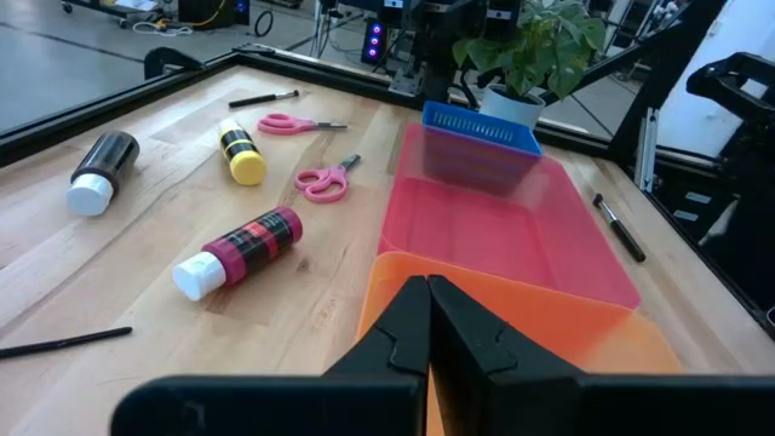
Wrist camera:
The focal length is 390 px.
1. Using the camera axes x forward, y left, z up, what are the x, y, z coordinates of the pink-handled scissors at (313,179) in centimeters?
43.4, 8.6, 4.6
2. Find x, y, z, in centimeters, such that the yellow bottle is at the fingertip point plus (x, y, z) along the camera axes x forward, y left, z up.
27.5, 15.8, 8.8
